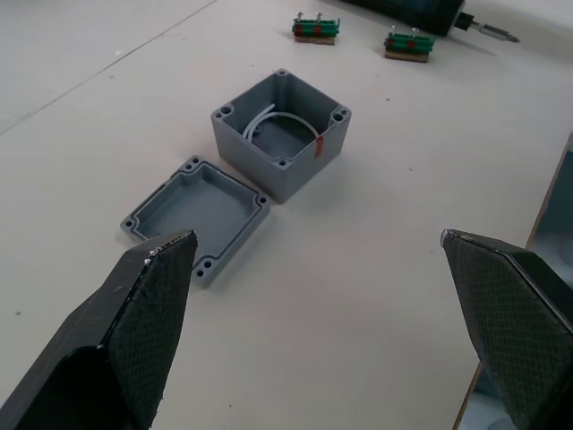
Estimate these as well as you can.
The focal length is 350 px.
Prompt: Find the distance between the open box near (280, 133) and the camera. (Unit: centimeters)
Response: 29.8 cm

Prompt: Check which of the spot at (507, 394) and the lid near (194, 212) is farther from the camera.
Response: the lid near (194, 212)

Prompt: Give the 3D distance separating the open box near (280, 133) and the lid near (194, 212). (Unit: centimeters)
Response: 9.9 cm

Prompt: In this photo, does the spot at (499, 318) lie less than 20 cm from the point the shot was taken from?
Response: yes

